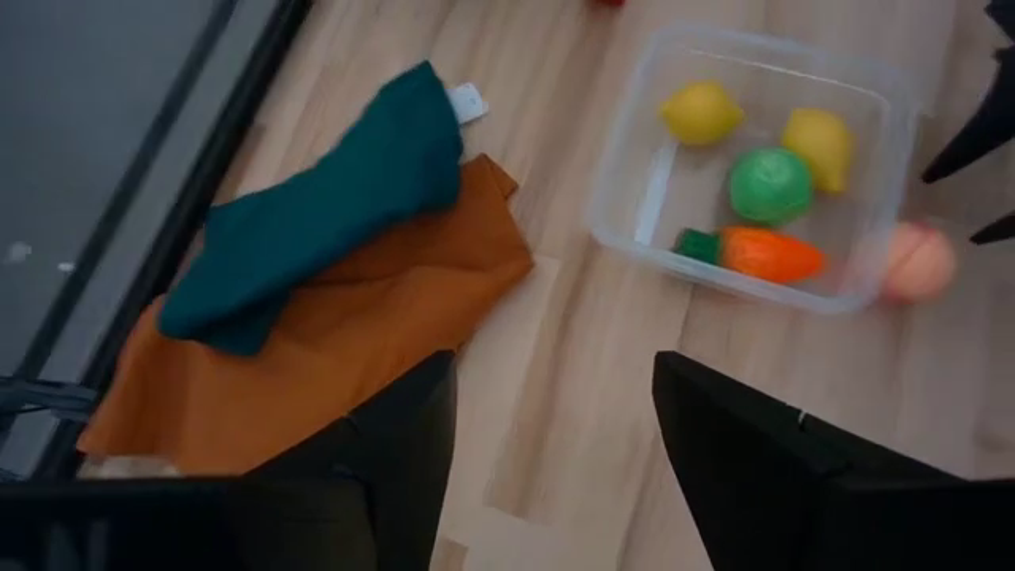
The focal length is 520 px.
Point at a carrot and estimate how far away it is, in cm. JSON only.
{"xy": [771, 254], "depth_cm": 31.9}
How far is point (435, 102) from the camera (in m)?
0.385
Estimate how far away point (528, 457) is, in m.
0.346
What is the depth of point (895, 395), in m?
0.326
